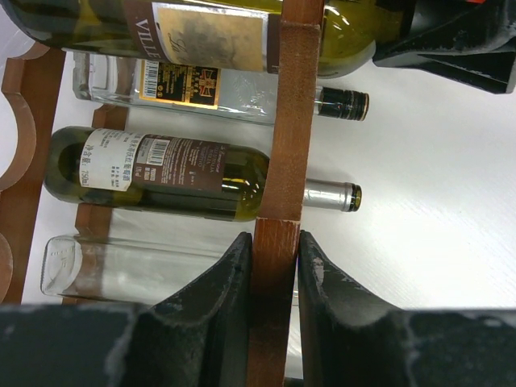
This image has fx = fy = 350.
Query: Robot, how far are your fingertips from the wine bottle located at x=218, y=34?
a) 11 cm b) 76 cm c) 40 cm d) 21 cm
Result: a)
Query: how far is the wine rack located at x=9, y=199 in front of gripper along the direction its pointing
a) 7 cm b) 14 cm
Result: a)
Query: Left or right: which way must the jaws travel to line up with the wine rack located at x=9, y=199?
a) left b) right
Result: a)
